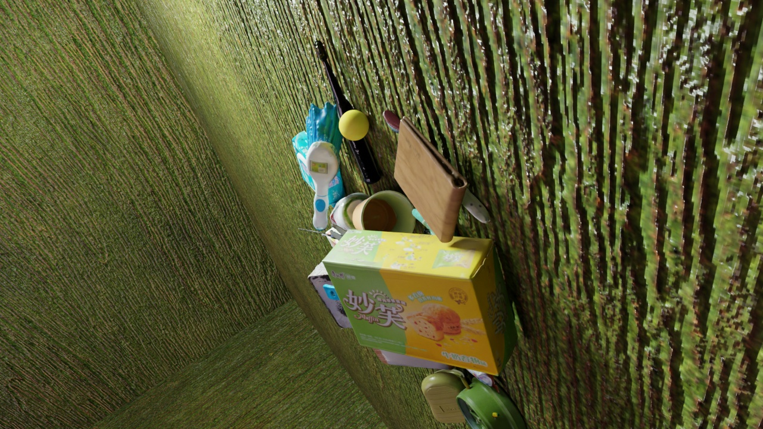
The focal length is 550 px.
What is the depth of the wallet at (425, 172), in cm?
60.4
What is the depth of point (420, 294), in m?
0.643
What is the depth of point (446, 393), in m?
0.958
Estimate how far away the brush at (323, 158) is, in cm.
89.5
